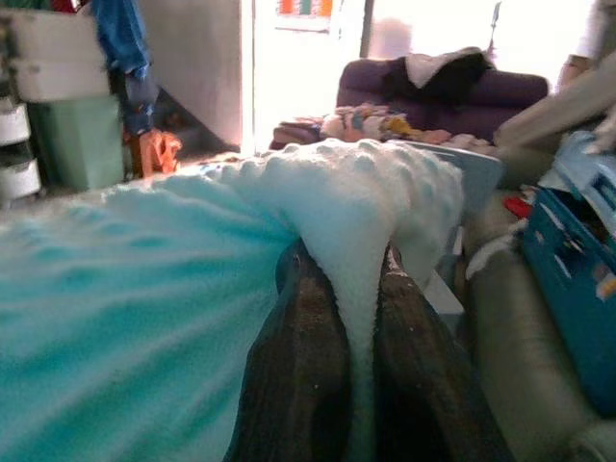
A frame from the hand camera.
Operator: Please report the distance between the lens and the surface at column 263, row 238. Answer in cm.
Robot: 11.7 cm
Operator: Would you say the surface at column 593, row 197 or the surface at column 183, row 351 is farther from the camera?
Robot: The surface at column 593, row 197
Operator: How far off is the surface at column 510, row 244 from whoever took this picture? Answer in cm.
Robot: 108.6 cm
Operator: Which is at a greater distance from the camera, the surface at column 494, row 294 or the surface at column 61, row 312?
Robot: The surface at column 494, row 294
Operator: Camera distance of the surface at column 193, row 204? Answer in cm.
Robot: 13.4 cm
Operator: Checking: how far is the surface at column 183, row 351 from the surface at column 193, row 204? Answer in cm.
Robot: 5.5 cm
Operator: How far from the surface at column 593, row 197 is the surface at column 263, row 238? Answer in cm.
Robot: 86.3 cm
